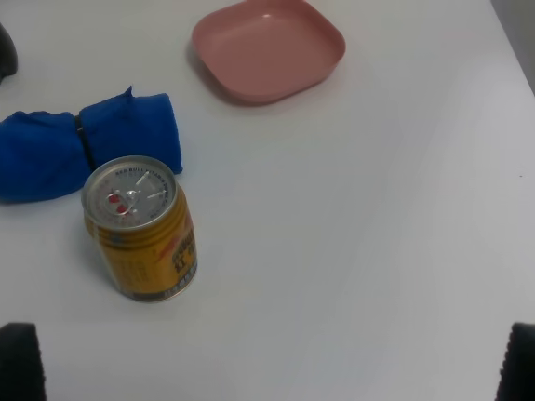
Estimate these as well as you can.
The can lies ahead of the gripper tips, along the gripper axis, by twenty-three centimetres.
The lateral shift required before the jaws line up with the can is eight centimetres left.
